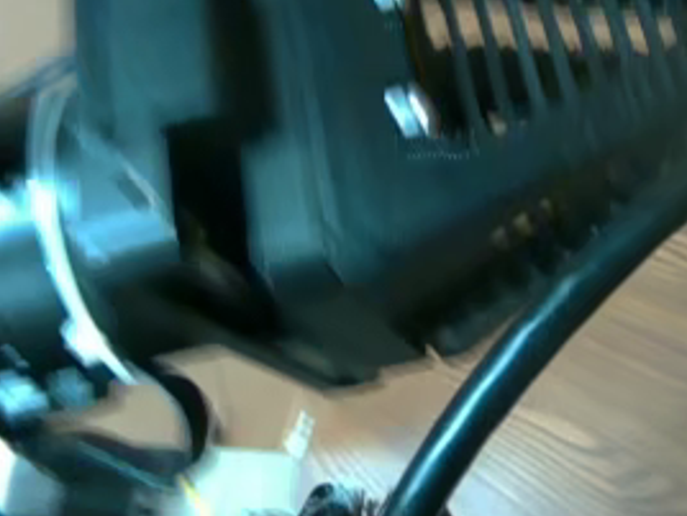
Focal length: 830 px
For this image, determine the depth of the spot at <634, 88>. Roughly is fine.
Answer: Around 0.11 meters.
how about the spot at <162, 98>, is it farther than 0.2 meters from the camera
Answer: No.
What's the camera depth reading for the spot at <670, 106>? Roughly is fine.
Answer: Around 0.12 meters.
What's the camera's distance to the spot at <183, 83>? Roughly is fine.
Answer: Around 0.11 meters.
Distance of the spot at <262, 98> from the lens? Roughly is fine.
Answer: Around 0.11 meters.
